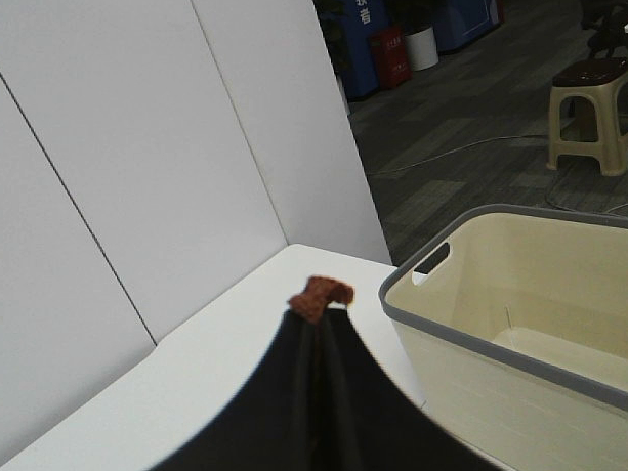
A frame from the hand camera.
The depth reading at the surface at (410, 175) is 3.2 m.
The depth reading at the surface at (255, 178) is 1.2 m.
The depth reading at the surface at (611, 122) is 2.4 m.
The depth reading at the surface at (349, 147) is 1.5 m.
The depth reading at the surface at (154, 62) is 1.0 m.
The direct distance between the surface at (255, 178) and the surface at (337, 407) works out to 1.2 m.
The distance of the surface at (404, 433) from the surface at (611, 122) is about 2.8 m.
